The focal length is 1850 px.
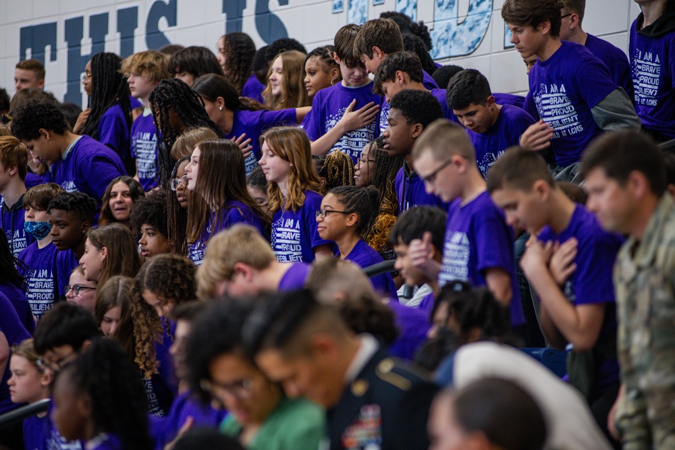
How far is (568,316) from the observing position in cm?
629

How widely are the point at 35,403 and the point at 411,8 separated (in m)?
7.88

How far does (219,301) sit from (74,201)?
21.7ft

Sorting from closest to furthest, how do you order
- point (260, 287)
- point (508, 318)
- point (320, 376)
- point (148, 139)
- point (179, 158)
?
point (320, 376)
point (508, 318)
point (260, 287)
point (179, 158)
point (148, 139)

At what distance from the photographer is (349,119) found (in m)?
11.7

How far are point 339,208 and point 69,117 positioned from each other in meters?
8.79

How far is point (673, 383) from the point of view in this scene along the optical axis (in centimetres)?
493

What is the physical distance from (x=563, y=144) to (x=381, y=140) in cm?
135

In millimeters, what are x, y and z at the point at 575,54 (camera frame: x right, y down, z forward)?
(1230, -879, 9539)

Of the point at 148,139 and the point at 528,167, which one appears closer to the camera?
the point at 528,167

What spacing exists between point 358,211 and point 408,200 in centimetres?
52

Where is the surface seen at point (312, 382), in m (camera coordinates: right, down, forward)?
(-0.07, 0.42, 4.93)

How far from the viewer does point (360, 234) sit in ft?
33.4

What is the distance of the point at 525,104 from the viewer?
1058cm

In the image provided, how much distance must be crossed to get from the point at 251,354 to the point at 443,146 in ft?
6.95

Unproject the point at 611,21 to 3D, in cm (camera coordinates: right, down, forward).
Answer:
(190, -140, 1275)

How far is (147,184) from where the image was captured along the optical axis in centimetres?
1355

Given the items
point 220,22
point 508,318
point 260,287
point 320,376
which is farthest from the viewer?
point 220,22

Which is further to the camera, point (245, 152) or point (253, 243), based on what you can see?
point (245, 152)

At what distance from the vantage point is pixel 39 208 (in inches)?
486

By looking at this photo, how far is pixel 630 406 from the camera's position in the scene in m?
5.32

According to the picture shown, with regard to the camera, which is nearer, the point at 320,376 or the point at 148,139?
the point at 320,376

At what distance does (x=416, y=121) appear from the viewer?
9859 mm
